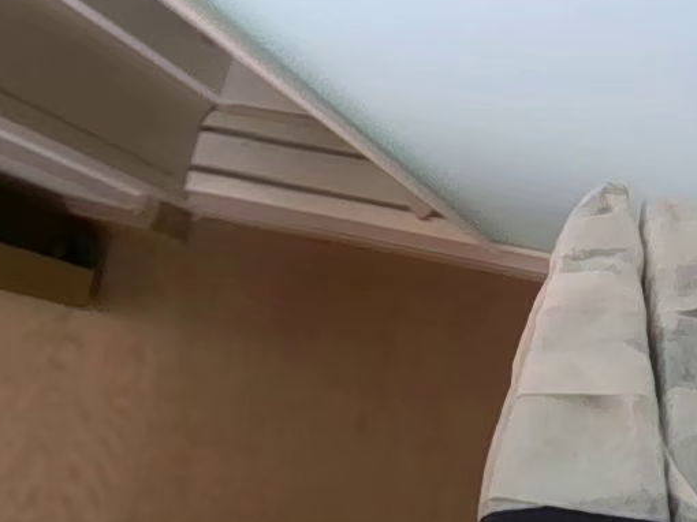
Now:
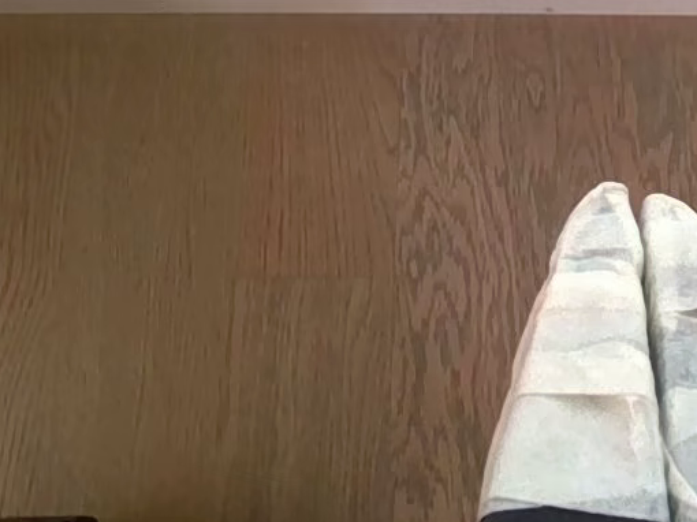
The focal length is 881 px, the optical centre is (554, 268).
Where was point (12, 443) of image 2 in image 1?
out of view
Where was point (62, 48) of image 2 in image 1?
[411, 285]
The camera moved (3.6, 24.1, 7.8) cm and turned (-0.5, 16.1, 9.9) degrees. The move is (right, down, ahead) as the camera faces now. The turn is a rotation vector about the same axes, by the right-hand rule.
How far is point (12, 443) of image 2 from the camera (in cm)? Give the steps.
In image 1: out of view, so can't triangulate
Estimated depth ≈ 67.2 cm
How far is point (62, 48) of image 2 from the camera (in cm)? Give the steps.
In image 1: (411, 285)
Lens distortion: too large to triangulate
Estimated depth ≈ 73.3 cm
